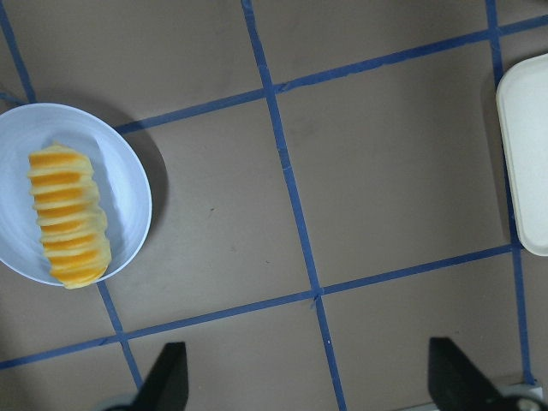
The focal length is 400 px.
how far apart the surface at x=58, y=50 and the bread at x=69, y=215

I'd say 6.7 in.

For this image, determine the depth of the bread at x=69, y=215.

The depth is 15.9 in.

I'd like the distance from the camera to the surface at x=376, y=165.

The depth is 17.3 in.

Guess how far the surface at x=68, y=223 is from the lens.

15.9 in.

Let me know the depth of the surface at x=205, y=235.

Approximately 18.1 in.

